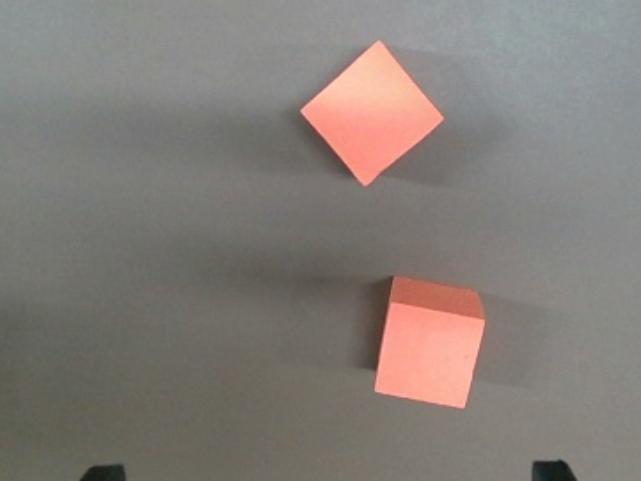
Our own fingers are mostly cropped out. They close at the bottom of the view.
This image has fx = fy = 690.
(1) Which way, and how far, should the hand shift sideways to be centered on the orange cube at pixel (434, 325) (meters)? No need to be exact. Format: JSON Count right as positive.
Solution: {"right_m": 0.05}
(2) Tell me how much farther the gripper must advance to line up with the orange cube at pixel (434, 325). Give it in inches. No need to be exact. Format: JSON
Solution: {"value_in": 10}
